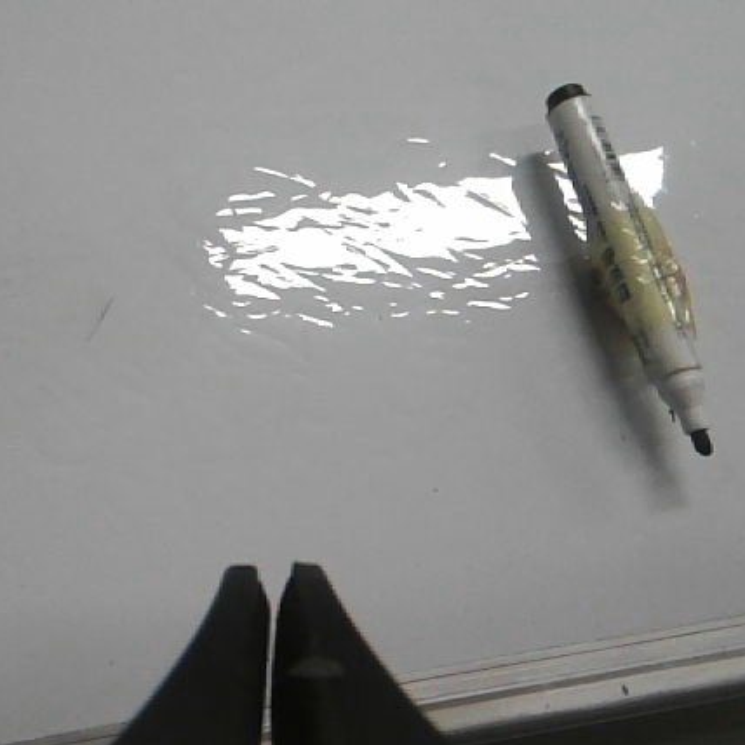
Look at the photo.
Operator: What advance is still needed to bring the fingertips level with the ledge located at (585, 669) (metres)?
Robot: 0.095 m.
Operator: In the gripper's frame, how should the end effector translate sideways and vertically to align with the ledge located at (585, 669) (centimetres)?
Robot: 8.7 cm right; 8.4 cm down.
